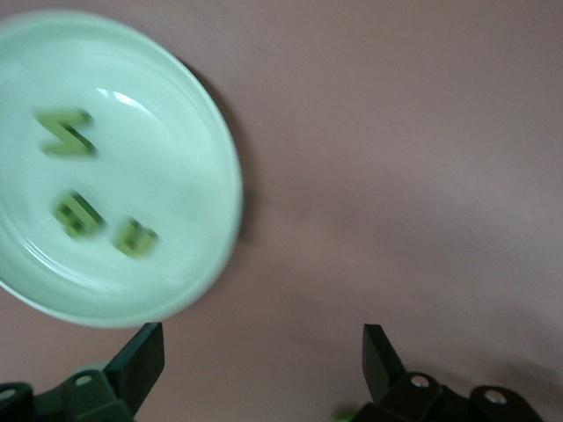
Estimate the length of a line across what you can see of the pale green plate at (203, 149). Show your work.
Real span ≈ 19.6 cm
Opposite edges: (121, 25), (121, 327)
Apparent span = 327 - 25 = 302 px
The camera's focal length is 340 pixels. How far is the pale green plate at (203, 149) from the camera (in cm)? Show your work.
Depth = focal length * real span / apparent span = 340 * 19.6 / 302 = 22.1 cm
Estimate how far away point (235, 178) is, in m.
0.21
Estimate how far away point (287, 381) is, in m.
0.28
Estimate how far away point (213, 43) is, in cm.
21.9
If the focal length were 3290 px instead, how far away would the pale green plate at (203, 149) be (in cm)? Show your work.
Depth = focal length * real span / apparent span = 3290 * 19.6 / 302 = 213.5 cm
